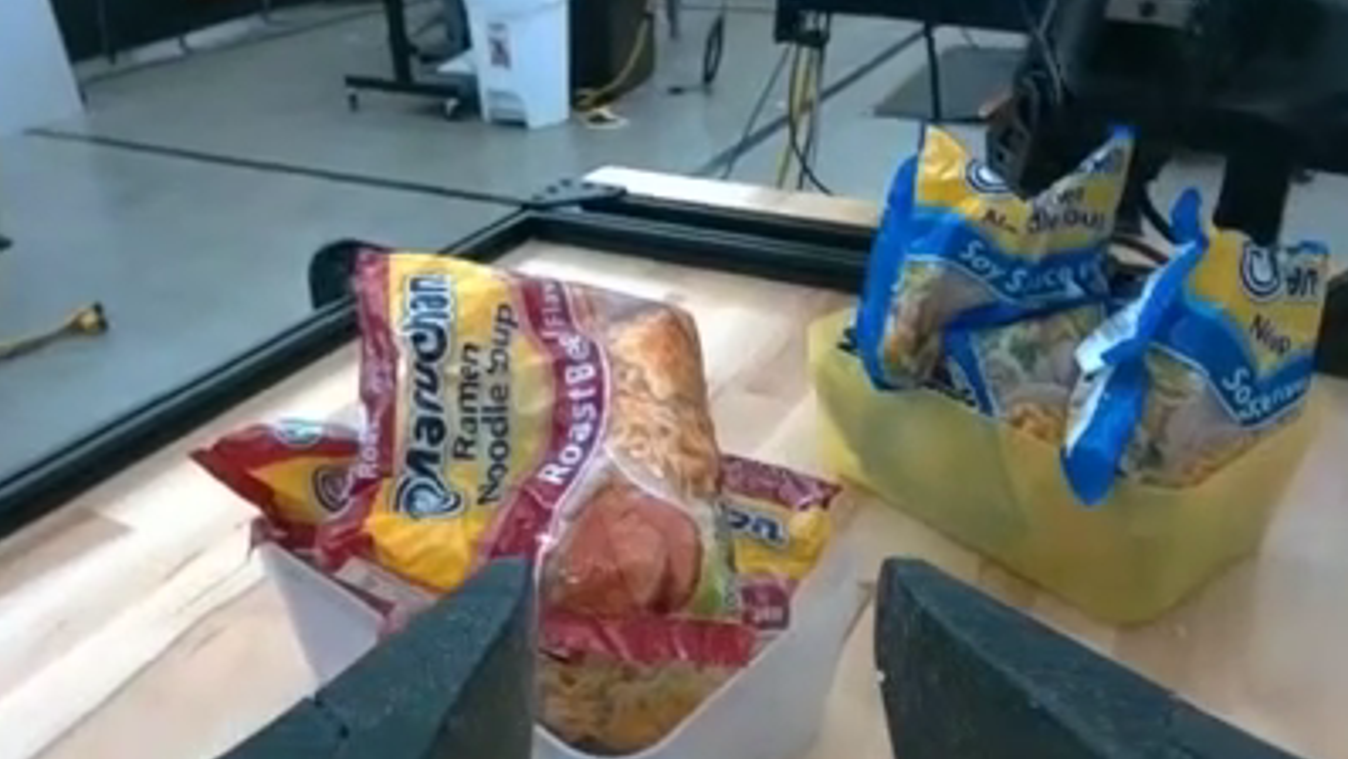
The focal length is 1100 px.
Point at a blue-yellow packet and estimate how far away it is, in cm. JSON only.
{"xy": [1197, 364], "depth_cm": 38.5}
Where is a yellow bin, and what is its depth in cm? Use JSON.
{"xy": [1122, 554], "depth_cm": 40.1}
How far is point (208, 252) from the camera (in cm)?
335.6
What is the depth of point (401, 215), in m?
3.597
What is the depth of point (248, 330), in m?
2.835
